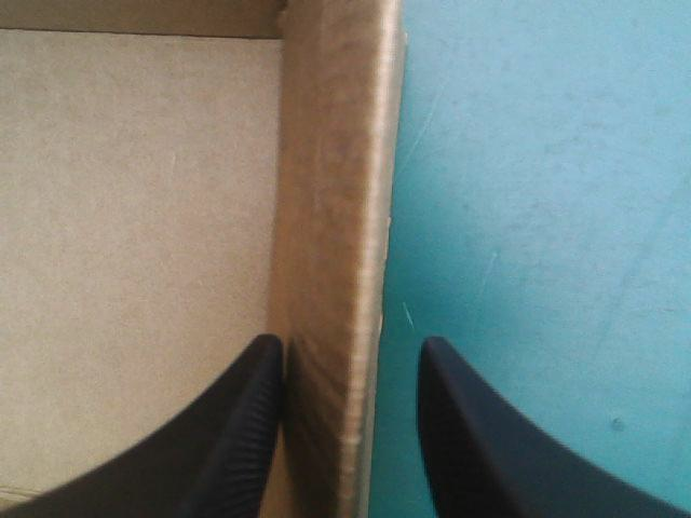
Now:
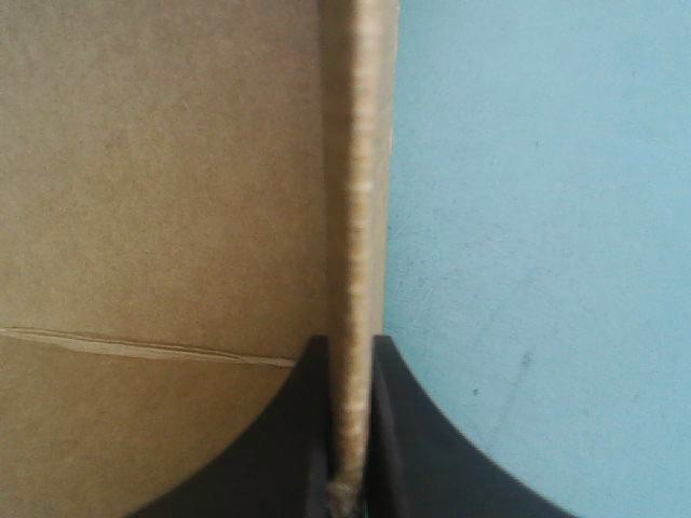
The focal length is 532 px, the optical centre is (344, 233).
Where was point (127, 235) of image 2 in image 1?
out of view
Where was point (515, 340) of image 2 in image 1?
[681, 314]
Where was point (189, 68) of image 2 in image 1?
out of view
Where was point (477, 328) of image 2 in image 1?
[601, 308]
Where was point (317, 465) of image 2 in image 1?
on the gripper
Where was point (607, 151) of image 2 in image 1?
out of view
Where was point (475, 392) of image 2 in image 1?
[618, 424]
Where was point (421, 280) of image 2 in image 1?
[472, 241]
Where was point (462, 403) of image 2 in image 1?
[597, 449]
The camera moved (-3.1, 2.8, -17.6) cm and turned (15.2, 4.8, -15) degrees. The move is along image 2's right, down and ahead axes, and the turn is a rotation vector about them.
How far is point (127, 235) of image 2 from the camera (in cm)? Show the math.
Same point in image 1: out of view, so can't triangulate
Depth ≈ 18.4 cm
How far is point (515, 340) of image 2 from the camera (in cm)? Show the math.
Same point in image 1: (681, 314)
Lens distortion: small
With the camera's turn undone = (681, 314) rotated by (-15.2, -4.8, 15) degrees = (599, 546)
Shift in y = 546 − 340 = 206 px
Pixels from centre = 546 − 233 = 313 px
Depth = (focal length × move down − pixels from centre × move ahead) ÷ shift = (532 × 2.8 − 313 × (-17.6)) ÷ 206 = (1489.6 − (-5508.8)) ÷ 206 = 6998.4 ÷ 206 = 34.0 cm
